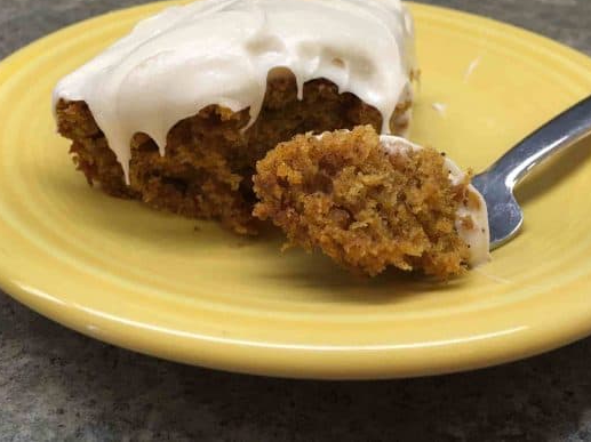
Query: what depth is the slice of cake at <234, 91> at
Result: 11.5 inches.
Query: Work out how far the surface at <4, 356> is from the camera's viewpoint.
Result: 11.0 inches.
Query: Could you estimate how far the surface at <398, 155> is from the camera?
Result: 10.7 inches.
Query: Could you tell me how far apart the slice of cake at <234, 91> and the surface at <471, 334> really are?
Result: 3.4 inches.
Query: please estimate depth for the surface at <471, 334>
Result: 9.6 inches.
